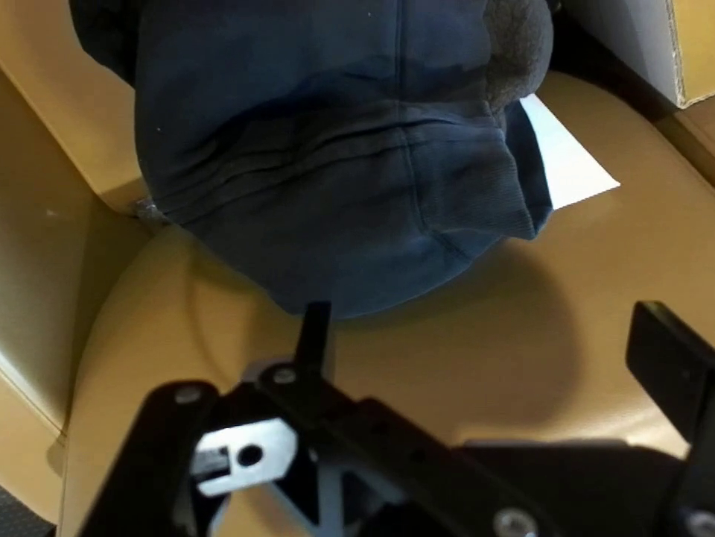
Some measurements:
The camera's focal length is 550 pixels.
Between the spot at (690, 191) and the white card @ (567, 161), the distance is 9.0 cm.
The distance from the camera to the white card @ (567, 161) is 41.3 cm.
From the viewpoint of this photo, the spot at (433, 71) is 37.9 cm away.
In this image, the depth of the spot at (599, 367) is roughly 34.8 cm.
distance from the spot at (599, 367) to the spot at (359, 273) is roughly 16.8 cm
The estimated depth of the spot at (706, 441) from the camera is 8.6 cm.
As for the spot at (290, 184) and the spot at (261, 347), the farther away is the spot at (261, 347).
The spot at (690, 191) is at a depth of 39.0 cm.
